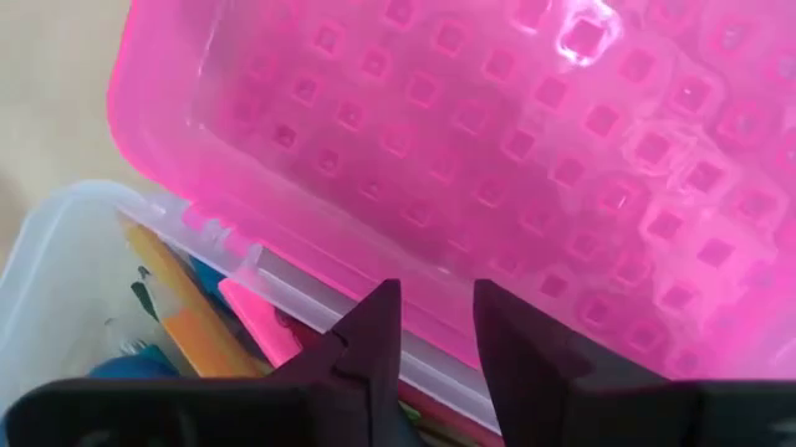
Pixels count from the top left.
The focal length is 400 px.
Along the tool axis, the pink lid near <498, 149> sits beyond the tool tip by 28 millimeters.
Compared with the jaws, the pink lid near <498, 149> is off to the right.
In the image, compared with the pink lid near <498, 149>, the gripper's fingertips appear lower.
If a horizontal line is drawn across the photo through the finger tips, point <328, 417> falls below it.
